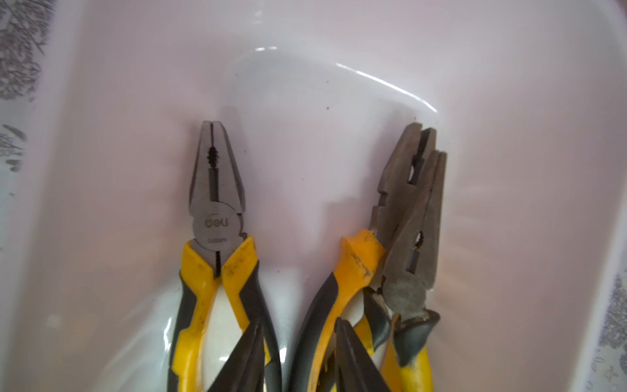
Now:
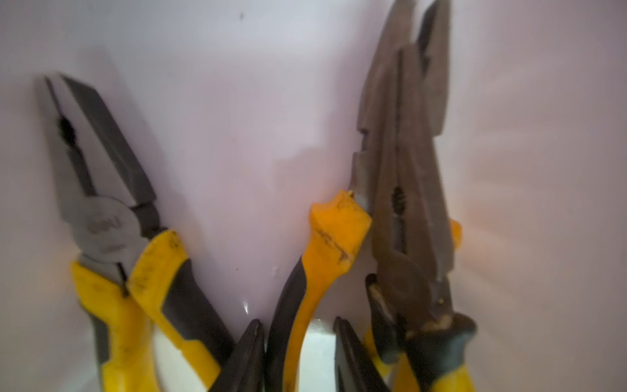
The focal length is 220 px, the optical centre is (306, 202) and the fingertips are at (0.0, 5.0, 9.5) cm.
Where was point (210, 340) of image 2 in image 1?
[260, 324]
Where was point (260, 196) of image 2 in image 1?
[309, 223]
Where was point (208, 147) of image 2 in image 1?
[284, 182]
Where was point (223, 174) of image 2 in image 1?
[289, 203]
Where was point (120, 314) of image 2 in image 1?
[207, 291]
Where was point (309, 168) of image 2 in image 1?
[345, 210]
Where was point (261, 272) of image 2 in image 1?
[296, 278]
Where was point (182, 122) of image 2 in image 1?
[272, 161]
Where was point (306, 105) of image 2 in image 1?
[351, 169]
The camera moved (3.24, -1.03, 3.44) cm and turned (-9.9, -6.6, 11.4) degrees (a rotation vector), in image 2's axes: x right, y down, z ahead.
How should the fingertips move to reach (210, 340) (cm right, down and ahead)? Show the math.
Same point in image 1: (260, 324)
Lens distortion: small
With the camera's turn undone = (260, 324) rotated by (9.9, 6.6, -11.4) degrees = (307, 281)
Parallax in x = 307 - 210 = 97 px
Pixels from centre = 307 - 306 = 1 px
Depth = (focal length * move right - pixels from centre * move ahead) / parallax = (220 * 3.24 - 1 * 3.44) / 97 = (712.8 - 3.44) / 97 = 709.36 / 97 = 7.3 cm
Right of the camera ~ -3.2 cm
Down from the camera ~ 4.3 cm
From the fingertips = (right, down, depth) - fingertips = (-3.2, 4.3, 7.3) - (0.0, 5.0, 9.5) = (-3.2, -0.7, -2.2) cm
Is that point where the fingertips would close? maybe
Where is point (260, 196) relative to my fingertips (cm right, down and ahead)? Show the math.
Same point in image 1: (309, 223)
Lens distortion: small
With the camera's turn undone = (309, 223) rotated by (9.9, 6.6, -11.4) degrees = (335, 182)
Parallax in x = 335 - 260 = 75 px
Pixels from centre = 335 - 306 = 29 px
Depth = (focal length * move right - pixels from centre * move ahead) / parallax = (220 * 3.24 - 29 * 3.44) / 75 = (712.8 - 99.76) / 75 = 613.04 / 75 = 8.2 cm
Right of the camera = (x - centre x) * depth / focal length = (260 - 306) * 8.2 / 220 = -1.7 cm
Down from the camera = (y - centre y) * depth / focal length = (196 - 202) * 8.2 / 220 = -0.2 cm
From the fingertips = (right, down, depth) - fingertips = (-1.7, -0.2, 8.2) - (0.0, 5.0, 9.5) = (-1.7, -5.2, -1.3) cm
Is that point where the fingertips would close? no
